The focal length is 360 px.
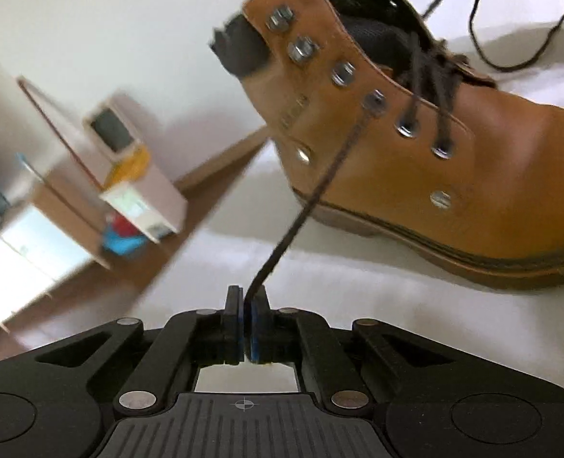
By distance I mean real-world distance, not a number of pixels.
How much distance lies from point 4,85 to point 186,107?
3.445ft

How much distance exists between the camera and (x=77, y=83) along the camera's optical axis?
4.955 ft

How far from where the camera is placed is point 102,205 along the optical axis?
1950mm

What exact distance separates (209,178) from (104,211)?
689 mm

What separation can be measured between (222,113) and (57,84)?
0.902 meters

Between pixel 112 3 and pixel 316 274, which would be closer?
pixel 316 274

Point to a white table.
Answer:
(339,276)

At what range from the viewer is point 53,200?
166.9cm

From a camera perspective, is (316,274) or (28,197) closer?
(316,274)

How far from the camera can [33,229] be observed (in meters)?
1.636

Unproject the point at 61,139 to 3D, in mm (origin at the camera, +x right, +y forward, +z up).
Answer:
(-1174, 1639, 477)

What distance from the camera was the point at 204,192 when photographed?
1.905m

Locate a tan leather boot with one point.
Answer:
(483, 159)

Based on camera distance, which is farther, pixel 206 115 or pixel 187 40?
pixel 206 115

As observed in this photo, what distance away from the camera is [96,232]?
1.907 m

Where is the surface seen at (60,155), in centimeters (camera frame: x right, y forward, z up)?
(-124.4, 173.7, 40.8)

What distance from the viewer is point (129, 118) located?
170.2 cm

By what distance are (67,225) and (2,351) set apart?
145.4 cm

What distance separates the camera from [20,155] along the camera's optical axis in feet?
5.142
